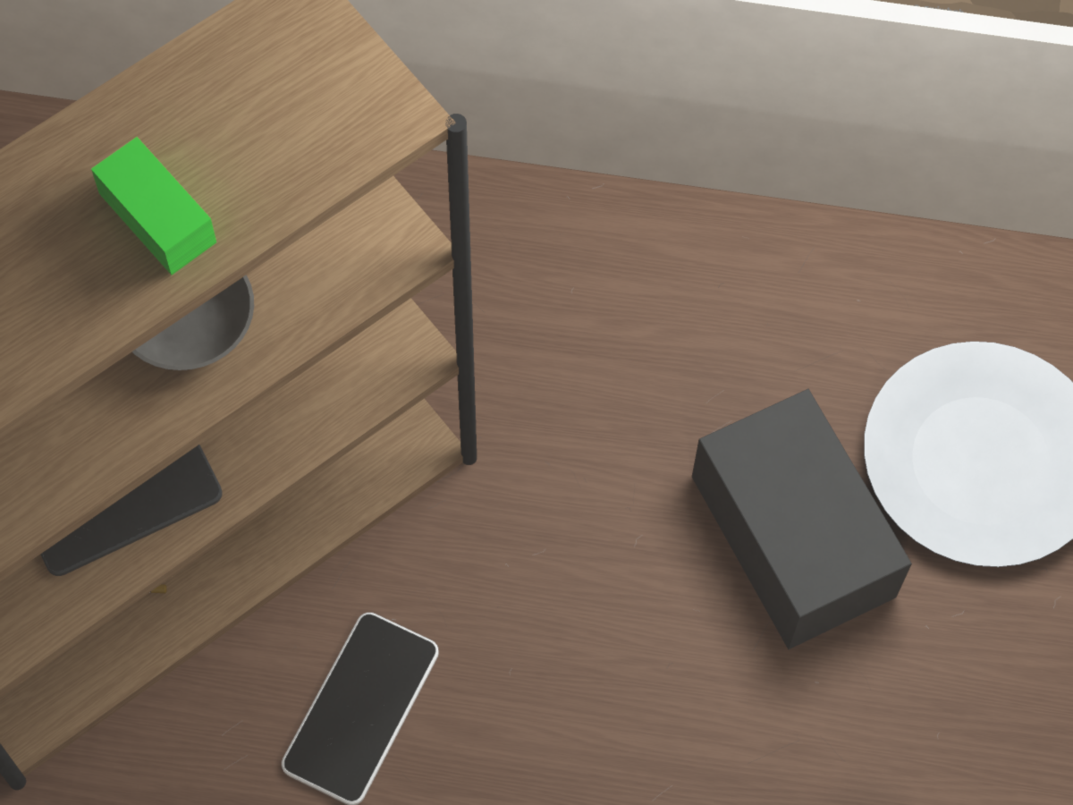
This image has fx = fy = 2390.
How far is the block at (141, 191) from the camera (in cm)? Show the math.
Real span ≈ 8.7 cm
Edges: (110, 155), (198, 255)
Apparent span = sqrt((198 - 110)^2 + (255 - 155)^2) = 133 px
Distance from the camera = focal length * real span / apparent span = 2390 * 8.7 / 133 = 156.3 cm
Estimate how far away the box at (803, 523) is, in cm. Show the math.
Real span ≈ 19.9 cm
Edges: (744, 417), (855, 616)
Apparent span = sqrt((855 - 744)^2 + (616 - 417)^2) = 228 px
Distance from the camera = focal length * real span / apparent span = 2390 * 19.9 / 228 = 208.6 cm
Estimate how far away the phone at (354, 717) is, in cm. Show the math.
Real span ≈ 16.0 cm
Edges: (317, 789), (402, 627)
Apparent span = sqrt((402 - 317)^2 + (789 - 627)^2) = 183 px
Distance from the camera = focal length * real span / apparent span = 2390 * 16.0 / 183 = 209.0 cm
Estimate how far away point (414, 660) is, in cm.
208.5
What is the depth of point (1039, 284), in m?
2.247
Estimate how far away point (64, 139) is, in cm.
160.9
